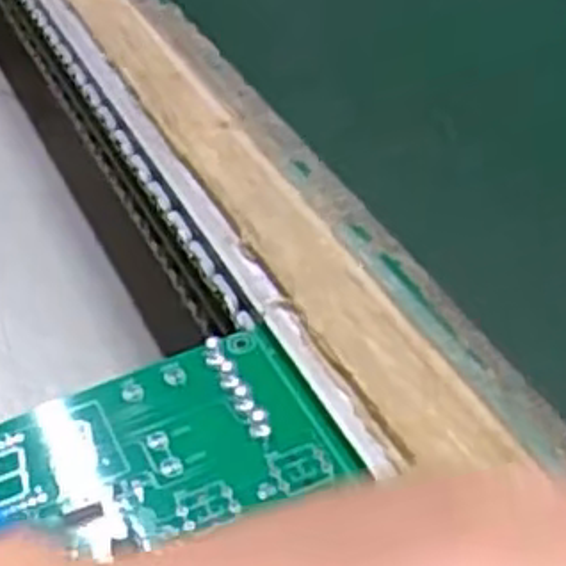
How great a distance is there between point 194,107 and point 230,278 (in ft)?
0.269

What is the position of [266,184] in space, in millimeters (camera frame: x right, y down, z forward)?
(-5, -32, 353)

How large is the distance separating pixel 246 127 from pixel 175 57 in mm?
62

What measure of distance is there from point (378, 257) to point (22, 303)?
0.249m

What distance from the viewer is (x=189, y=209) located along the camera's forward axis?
0.363 m

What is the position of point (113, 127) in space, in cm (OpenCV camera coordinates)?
(-6.5, -6.0, 41.5)

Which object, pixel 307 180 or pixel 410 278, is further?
pixel 307 180

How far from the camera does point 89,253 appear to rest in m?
0.536

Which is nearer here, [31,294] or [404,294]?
[404,294]

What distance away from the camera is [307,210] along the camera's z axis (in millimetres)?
341

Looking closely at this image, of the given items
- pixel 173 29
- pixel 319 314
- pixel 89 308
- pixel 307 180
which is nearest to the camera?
pixel 319 314

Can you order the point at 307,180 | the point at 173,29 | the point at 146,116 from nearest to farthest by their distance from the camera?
the point at 307,180
the point at 146,116
the point at 173,29

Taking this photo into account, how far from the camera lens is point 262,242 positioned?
1.106ft

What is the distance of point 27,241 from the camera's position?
21.37 inches

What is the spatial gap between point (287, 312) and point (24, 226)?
0.273 meters

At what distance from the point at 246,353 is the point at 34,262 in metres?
0.244

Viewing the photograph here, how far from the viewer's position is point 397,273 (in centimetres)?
31.8

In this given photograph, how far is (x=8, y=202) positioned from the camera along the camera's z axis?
568mm

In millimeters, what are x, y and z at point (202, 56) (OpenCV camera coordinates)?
(-32, -89, 422)

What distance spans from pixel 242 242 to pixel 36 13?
0.702 feet

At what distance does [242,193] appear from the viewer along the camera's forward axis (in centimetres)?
35.3

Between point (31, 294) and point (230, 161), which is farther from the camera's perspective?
point (31, 294)

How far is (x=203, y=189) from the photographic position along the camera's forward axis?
0.361 meters
